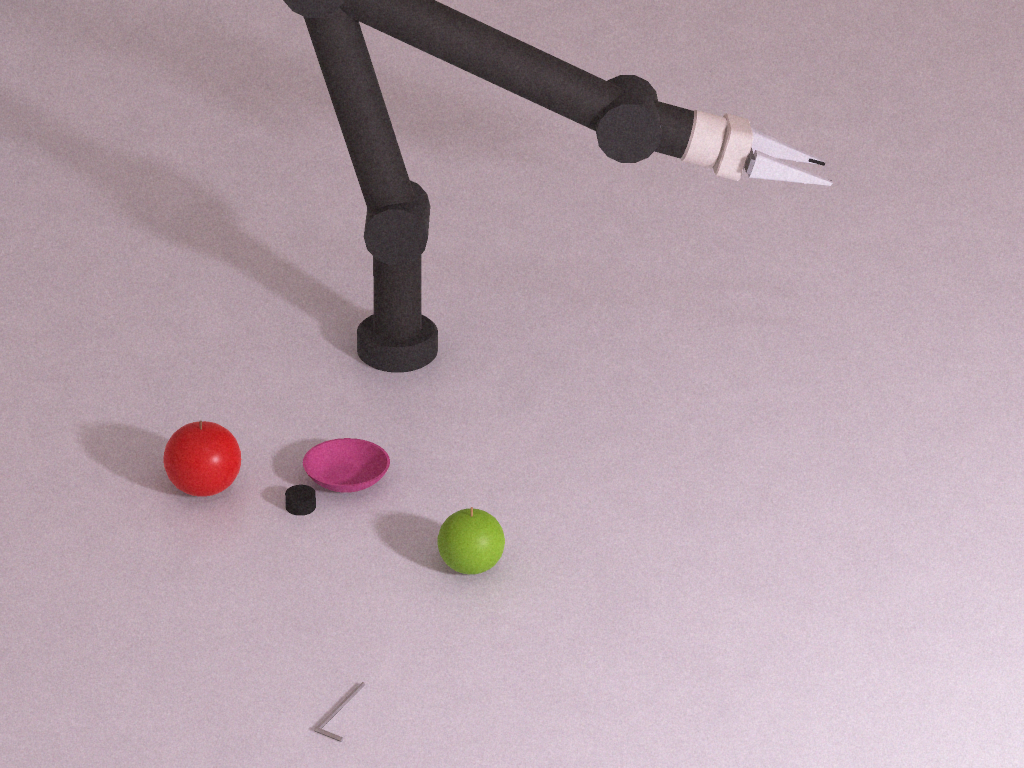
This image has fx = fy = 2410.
Q1. How far away from the viewer does the cap at x=300, y=500 sit in feet?
A1. 8.5

Q2. How far would I have to move to get from point x=229, y=481 to the bowl at x=346, y=464 in a straight line in feet?
A2. 0.5

Q3. which of the hex key at x=335, y=712 and the bowl at x=346, y=464 does the camera see from farther away
A3. bowl

Q4. Which one's nearer, point x=380, y=151 or point x=787, y=191?
A4. point x=380, y=151

Q5. Of the two, point x=494, y=22 and point x=395, y=269, which is closest to the camera?
A5. point x=395, y=269

Q6. Guess how far point x=629, y=280 is from the lens. (in feet)
A6. 10.1

